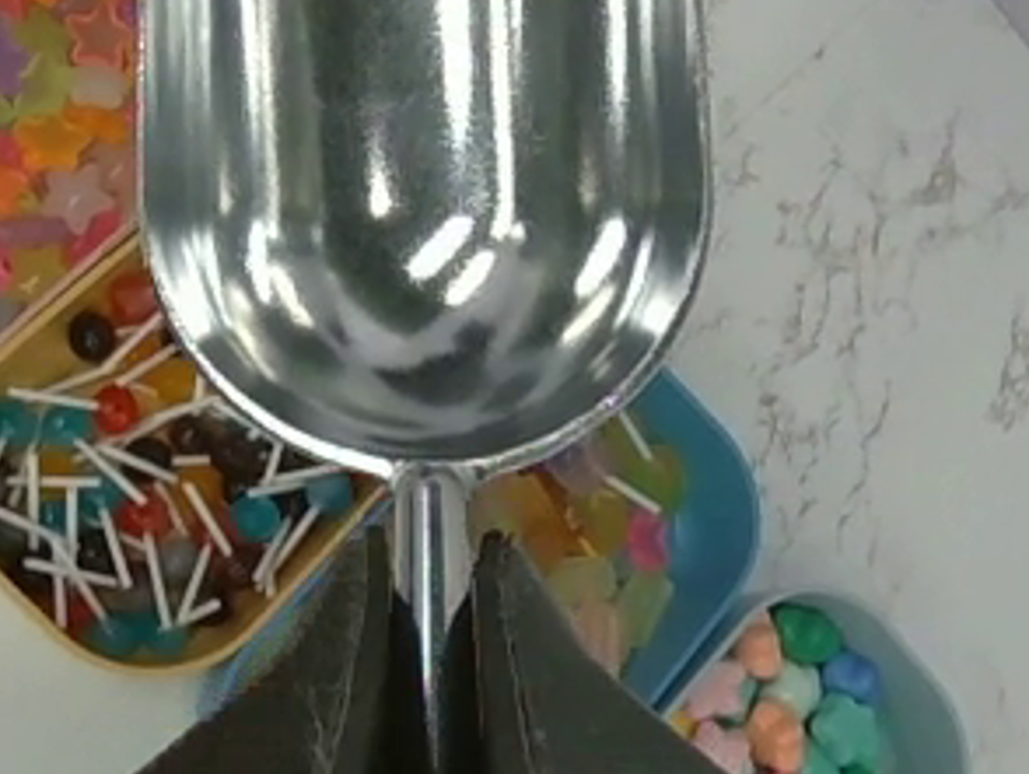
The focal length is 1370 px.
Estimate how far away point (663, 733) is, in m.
0.091
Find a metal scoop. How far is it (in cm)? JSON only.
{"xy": [428, 194], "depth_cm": 13.6}
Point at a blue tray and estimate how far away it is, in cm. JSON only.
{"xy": [715, 527], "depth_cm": 44.7}
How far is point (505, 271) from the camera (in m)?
0.135
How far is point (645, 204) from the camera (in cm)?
13.7
